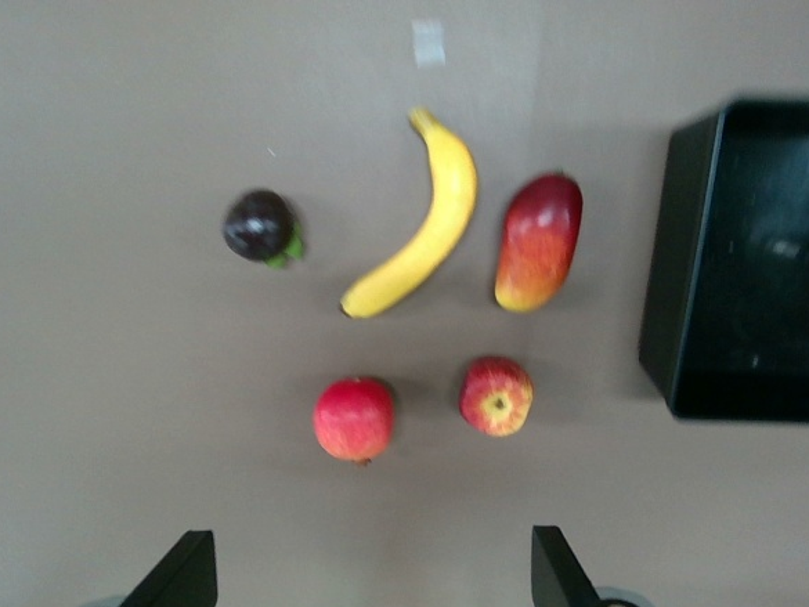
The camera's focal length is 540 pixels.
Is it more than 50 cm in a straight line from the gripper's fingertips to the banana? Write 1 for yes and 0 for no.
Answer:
0
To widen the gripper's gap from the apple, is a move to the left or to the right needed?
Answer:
Left.
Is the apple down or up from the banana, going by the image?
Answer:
Down.
